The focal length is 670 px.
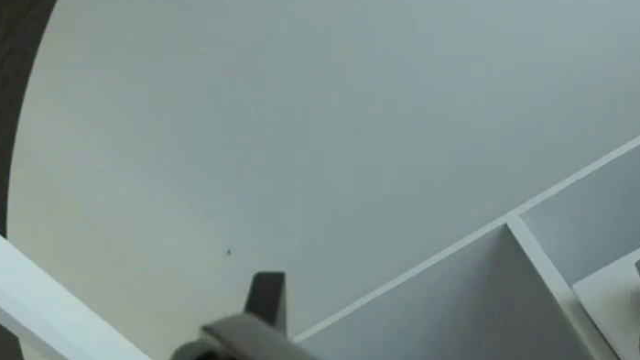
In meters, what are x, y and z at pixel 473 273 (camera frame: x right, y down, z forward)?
(0.101, 0.061, 0.436)

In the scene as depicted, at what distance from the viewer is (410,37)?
1.471 ft

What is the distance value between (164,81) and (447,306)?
0.801ft

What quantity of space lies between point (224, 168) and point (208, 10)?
4.29 inches

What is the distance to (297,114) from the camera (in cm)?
46.9

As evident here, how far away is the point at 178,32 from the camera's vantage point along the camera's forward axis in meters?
0.450

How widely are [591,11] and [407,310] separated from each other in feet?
0.762

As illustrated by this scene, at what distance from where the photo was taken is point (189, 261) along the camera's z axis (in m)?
0.510

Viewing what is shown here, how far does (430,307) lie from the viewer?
44.5 cm

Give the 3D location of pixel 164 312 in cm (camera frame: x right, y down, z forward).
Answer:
(-12.1, 10.4, 52.4)

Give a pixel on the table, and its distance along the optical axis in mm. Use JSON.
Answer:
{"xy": [321, 83], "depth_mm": 461}

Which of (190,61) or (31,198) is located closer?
(190,61)

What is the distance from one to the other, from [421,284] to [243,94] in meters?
0.176

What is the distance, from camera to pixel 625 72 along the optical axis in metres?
0.456

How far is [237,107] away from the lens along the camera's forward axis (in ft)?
1.533

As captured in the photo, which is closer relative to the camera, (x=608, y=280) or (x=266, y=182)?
(x=608, y=280)

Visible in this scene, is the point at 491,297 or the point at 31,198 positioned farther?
the point at 31,198

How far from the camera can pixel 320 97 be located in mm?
464
